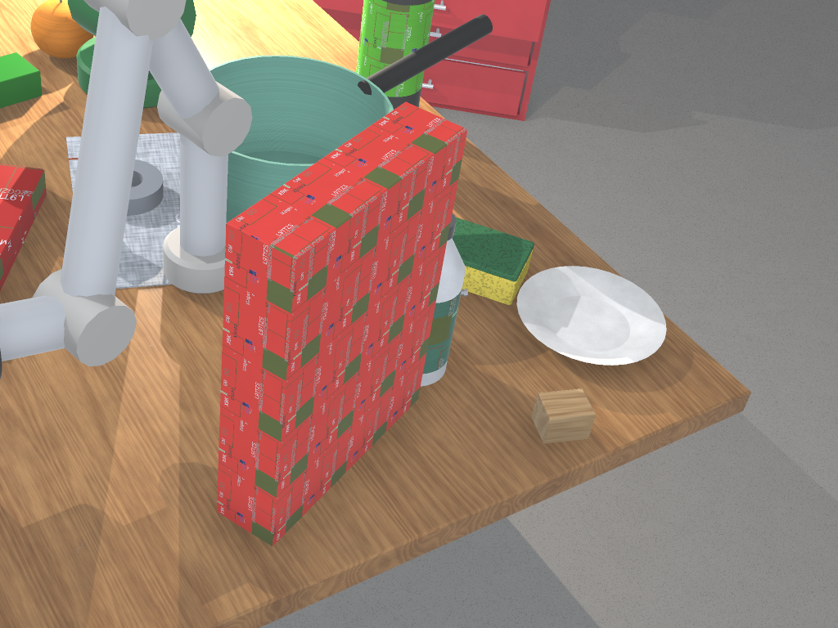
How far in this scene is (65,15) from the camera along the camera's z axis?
4.325 ft

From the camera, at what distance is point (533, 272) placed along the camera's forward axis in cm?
116.9

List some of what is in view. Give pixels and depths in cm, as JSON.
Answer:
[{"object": "box", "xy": [331, 314], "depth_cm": 77.7}, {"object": "plate", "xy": [592, 316], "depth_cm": 112.2}]

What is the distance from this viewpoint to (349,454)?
3.036 ft

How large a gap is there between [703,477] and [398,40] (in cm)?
131.4

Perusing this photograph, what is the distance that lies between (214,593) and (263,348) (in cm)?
19.6

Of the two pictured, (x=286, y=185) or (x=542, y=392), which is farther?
(x=542, y=392)

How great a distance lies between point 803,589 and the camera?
2102mm

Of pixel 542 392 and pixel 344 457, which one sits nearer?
pixel 344 457

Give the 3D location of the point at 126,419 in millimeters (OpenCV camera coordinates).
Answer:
(-235, 84, 950)

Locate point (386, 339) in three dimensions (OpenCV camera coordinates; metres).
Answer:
(-0.024, 0.019, 0.884)

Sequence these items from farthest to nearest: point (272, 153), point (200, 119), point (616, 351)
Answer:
point (272, 153) → point (616, 351) → point (200, 119)

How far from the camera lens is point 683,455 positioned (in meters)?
2.320

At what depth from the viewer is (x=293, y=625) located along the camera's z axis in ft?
6.256

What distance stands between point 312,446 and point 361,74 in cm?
58.6

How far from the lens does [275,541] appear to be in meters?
0.872

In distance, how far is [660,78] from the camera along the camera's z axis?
351.8 cm

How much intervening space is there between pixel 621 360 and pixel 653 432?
0.078 m
